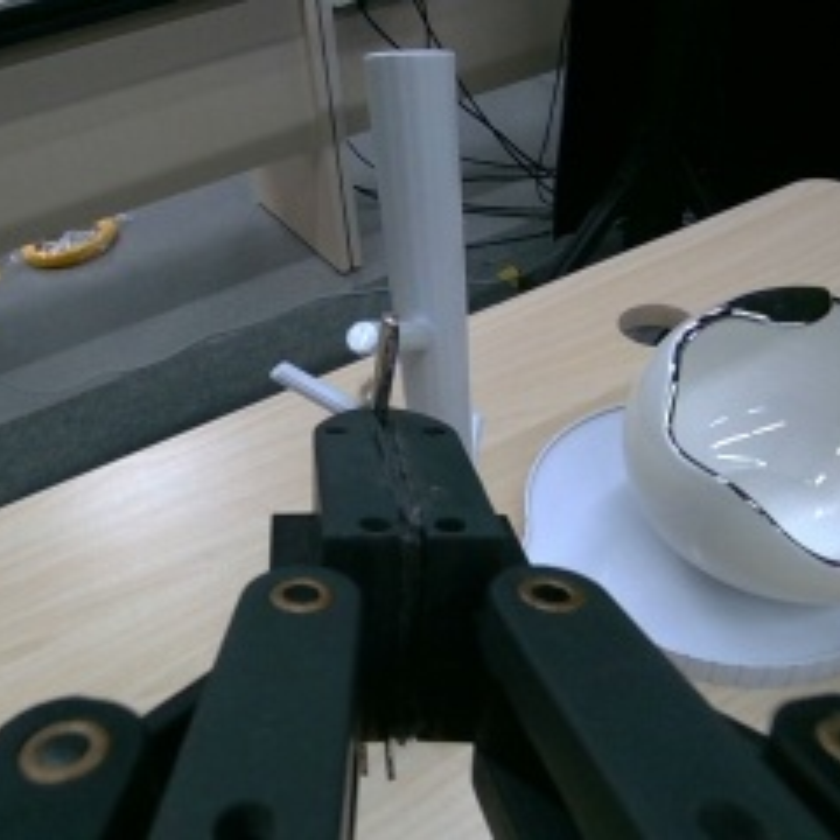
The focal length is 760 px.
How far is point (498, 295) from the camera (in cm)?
165.6
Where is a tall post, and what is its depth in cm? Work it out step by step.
Position in the image: (418, 229)
Edges: (382, 258), (462, 250)
Apparent size = √((462 - 382)² + (258 - 250)²) = 80 px
Physical size ≈ 2.0 cm
Depth = focal length × physical size / apparent size = 760 × 2.0 / 80 = 19.0 cm
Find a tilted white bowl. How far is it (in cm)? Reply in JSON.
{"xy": [820, 435], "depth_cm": 35.0}
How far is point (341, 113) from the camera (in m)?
1.59
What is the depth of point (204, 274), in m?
1.90
